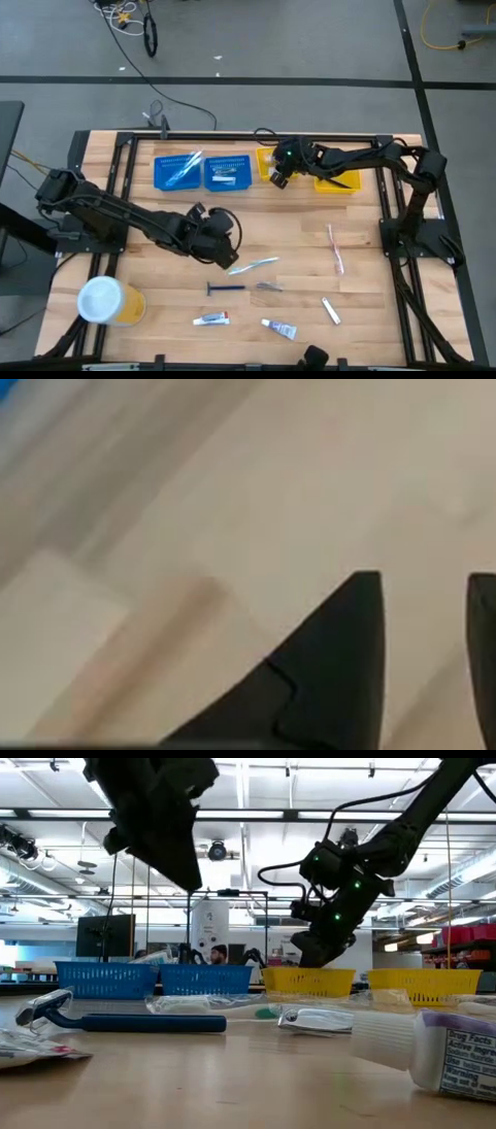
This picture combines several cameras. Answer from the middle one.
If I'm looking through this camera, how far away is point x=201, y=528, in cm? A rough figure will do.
About 25 cm.

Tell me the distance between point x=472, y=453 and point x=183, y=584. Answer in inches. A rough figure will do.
Around 4 in, point to point.

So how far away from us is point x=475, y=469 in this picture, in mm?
That's 240 mm.

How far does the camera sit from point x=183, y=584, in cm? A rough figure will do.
Somewhere near 25 cm.

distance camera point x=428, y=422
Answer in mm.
247 mm, roughly.

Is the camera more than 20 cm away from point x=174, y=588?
Yep

